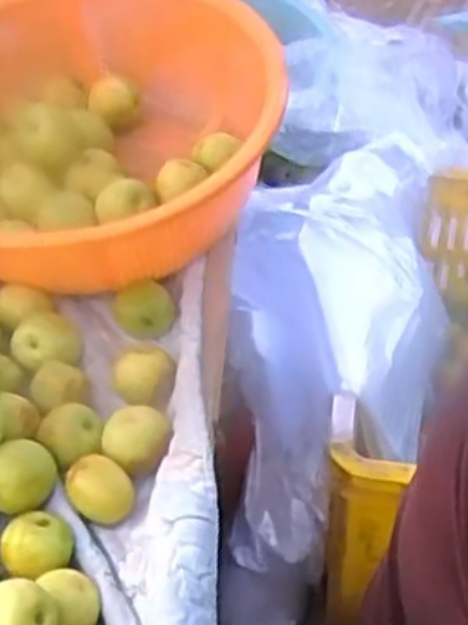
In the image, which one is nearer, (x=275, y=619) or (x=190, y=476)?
(x=190, y=476)

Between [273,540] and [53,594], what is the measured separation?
40.2 cm

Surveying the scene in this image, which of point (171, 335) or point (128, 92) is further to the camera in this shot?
point (128, 92)

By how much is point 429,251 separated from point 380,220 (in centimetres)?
14.6

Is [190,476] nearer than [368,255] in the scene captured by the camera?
Yes

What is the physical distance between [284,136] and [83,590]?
631 millimetres

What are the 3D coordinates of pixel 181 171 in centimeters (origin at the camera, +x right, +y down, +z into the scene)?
(-3.4, -9.3, 66.4)

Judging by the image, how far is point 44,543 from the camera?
48.9 cm

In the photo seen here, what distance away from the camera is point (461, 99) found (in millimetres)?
1199

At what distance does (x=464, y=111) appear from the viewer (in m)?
1.187

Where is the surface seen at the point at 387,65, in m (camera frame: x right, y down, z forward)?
(0.168, -0.267, 1.067)

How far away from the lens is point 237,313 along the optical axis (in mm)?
756

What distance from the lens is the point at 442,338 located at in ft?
2.814

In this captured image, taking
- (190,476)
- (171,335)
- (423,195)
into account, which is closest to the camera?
(190,476)

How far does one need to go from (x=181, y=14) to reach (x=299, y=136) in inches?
12.02

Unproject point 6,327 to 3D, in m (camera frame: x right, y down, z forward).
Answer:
(-0.138, 0.010, 0.619)

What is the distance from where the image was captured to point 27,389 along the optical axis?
22.95 inches

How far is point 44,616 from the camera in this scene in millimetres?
438

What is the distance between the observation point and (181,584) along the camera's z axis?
0.473 meters

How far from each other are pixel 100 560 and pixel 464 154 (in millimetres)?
849

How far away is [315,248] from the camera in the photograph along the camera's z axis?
761 mm

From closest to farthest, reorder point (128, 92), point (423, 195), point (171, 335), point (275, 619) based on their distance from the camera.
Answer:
point (171, 335), point (128, 92), point (275, 619), point (423, 195)

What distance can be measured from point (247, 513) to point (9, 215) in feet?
1.013
